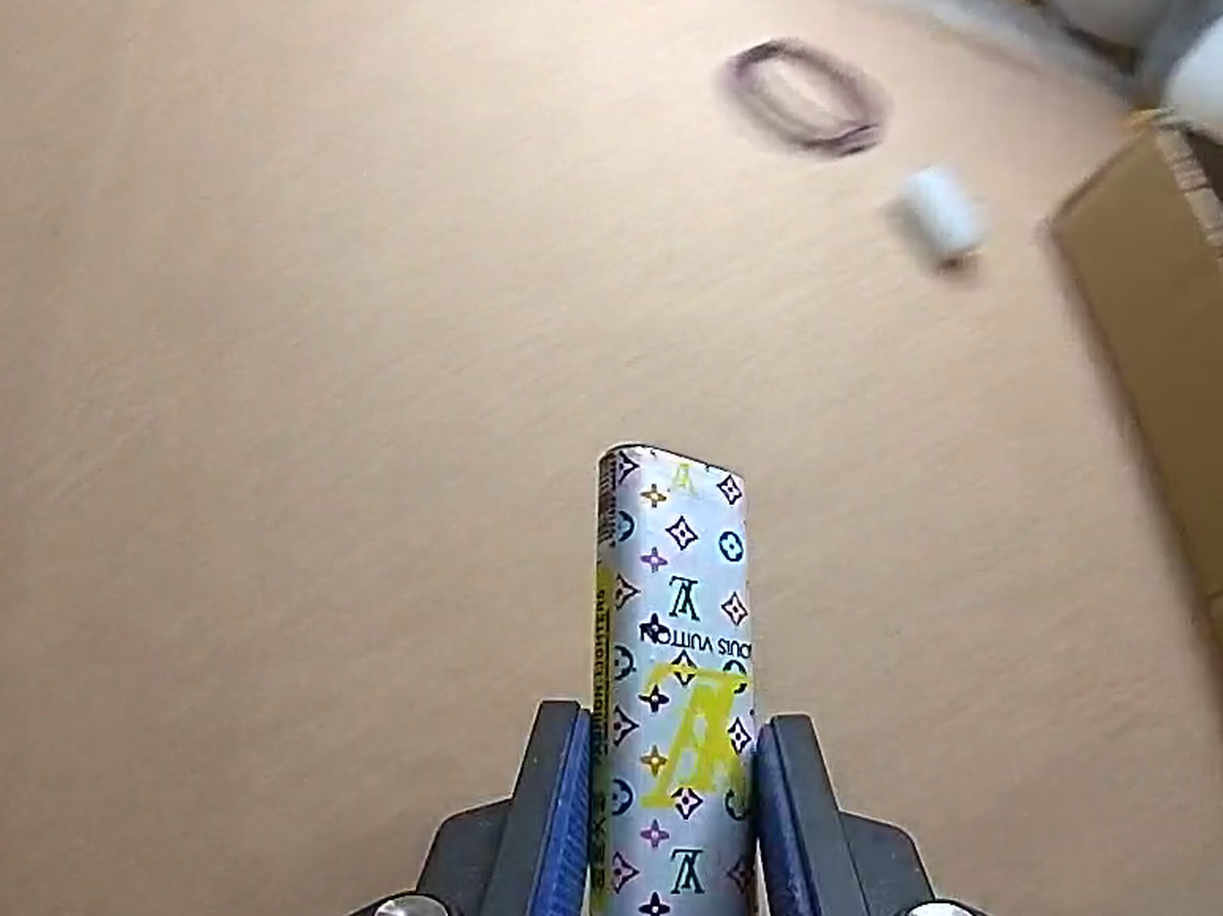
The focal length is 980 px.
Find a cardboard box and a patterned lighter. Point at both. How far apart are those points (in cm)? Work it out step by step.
Cardboard box: at (1147, 239), depth ≈ 28.7 cm
Patterned lighter: at (673, 825), depth ≈ 11.1 cm
Gap across the image ≈ 19.6 cm
Depth gap = 28.7 − 11.1 = 17.6 cm
Total distance = √(gap across the image² + depth gap²) = √(19.6² + 17.6²) = 26.3 cm
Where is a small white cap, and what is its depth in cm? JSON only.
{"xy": [937, 211], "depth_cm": 28.8}
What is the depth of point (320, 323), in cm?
19.2
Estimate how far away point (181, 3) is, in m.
0.216
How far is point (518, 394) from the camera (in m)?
0.205
